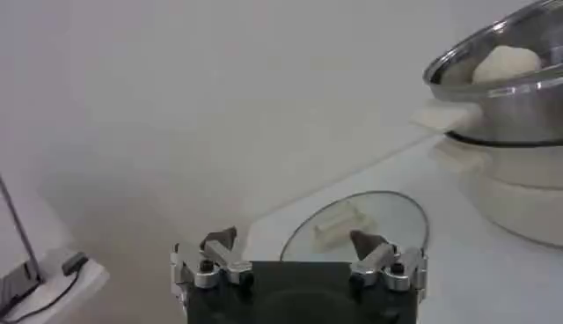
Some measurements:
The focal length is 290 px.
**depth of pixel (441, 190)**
20.4 in

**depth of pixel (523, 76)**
9.9 in

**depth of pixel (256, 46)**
25.8 in

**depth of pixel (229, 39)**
25.7 in

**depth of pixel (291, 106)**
27.6 in

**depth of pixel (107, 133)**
30.3 in

